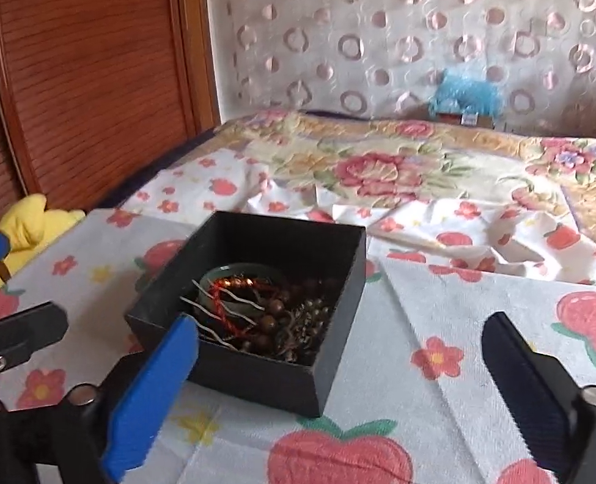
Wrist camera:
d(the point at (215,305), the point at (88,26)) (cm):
98.5
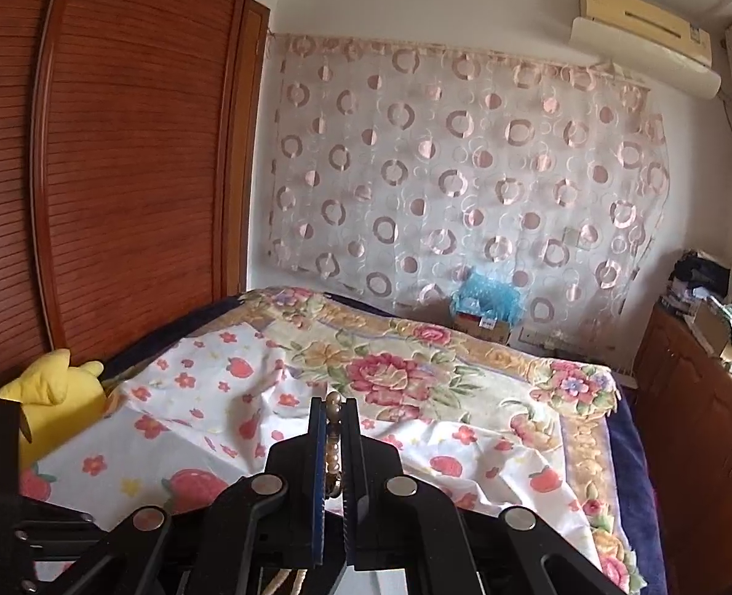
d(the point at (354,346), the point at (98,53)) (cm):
119.1
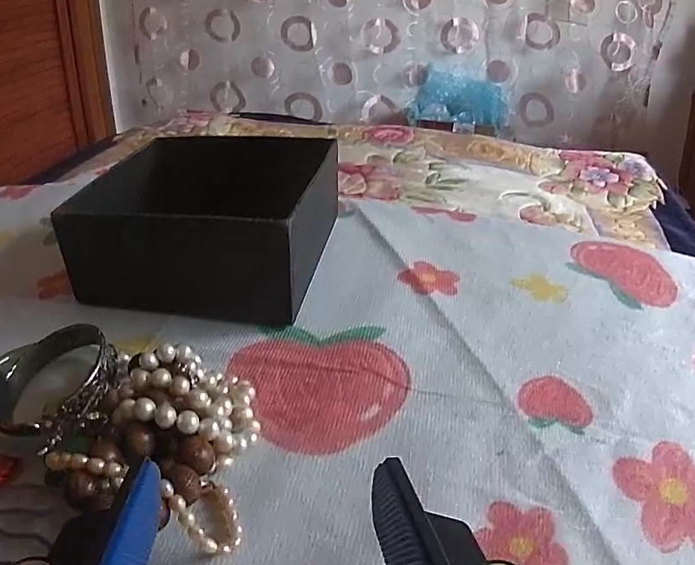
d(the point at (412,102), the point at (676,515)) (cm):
205.8
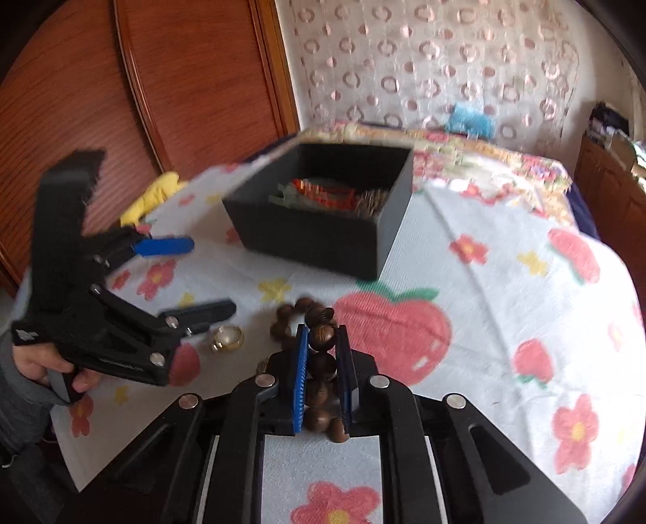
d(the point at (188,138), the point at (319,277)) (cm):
93.6
